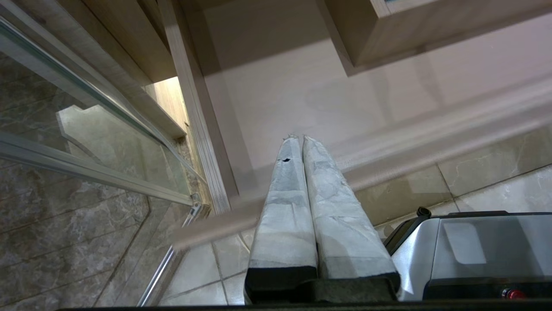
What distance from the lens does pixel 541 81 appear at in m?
0.440

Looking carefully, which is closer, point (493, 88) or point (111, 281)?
point (493, 88)

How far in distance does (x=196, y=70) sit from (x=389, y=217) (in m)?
0.519

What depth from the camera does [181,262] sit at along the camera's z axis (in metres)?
0.607

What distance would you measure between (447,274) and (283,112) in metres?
0.335

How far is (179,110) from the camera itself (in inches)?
24.79

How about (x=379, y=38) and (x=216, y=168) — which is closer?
(x=216, y=168)

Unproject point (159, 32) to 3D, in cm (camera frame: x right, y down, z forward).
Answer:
(-16.5, -19.4, 40.1)

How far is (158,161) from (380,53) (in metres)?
0.415

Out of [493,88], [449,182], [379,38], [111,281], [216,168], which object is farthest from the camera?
[449,182]

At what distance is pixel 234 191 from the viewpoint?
36.6cm

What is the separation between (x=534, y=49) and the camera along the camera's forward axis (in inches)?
17.70

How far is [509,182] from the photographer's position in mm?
650

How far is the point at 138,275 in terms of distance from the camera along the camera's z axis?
573 mm

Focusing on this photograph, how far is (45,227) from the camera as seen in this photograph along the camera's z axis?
60.1cm

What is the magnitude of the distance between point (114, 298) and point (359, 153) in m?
0.554

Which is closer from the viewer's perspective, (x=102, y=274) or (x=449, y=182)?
(x=102, y=274)

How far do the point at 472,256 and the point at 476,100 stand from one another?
0.240m

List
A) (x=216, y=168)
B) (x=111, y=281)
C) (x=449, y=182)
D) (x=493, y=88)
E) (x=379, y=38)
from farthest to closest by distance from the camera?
(x=449, y=182)
(x=111, y=281)
(x=493, y=88)
(x=379, y=38)
(x=216, y=168)

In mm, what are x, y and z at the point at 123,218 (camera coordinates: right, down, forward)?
(-324, 116, 603)

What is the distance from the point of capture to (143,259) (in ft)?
1.903

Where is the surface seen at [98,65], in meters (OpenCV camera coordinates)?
(-0.223, -0.128, 0.352)

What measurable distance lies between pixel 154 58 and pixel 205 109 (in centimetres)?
18.6
